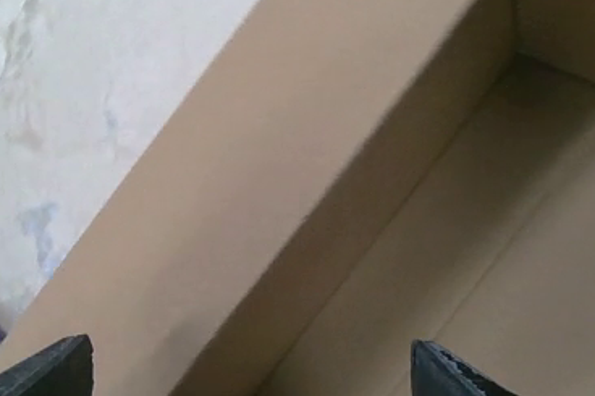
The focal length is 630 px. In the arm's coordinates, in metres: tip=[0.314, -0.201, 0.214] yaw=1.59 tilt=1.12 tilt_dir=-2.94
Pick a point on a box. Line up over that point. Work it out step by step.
Box: at (408, 155)
Where the gripper would land: (393, 378)
Gap right in the picture ≈ 0.020 m
Gap up in the picture ≈ 0.103 m
Picture right, in the arm's axes = (cos(yaw), sin(yaw)) = (cos(1.59), sin(1.59)) = (-0.019, 1.000)
Picture up, in the arm's axes = (-sin(yaw), cos(yaw)) = (-1.000, -0.019)
Move = gap right × picture right + gap up × picture up = 0.020 × (-0.019, 1.000) + 0.103 × (-1.000, -0.019) = (-0.103, 0.018) m
Goal = tip + move = (0.314, -0.201) + (-0.103, 0.018) = (0.211, -0.183) m
Length of the move = √((-0.103)² + 0.018²) = 0.105 m
Lined up to begin with (within 0.02 m)? 0.105 ≥ 0.02, so no
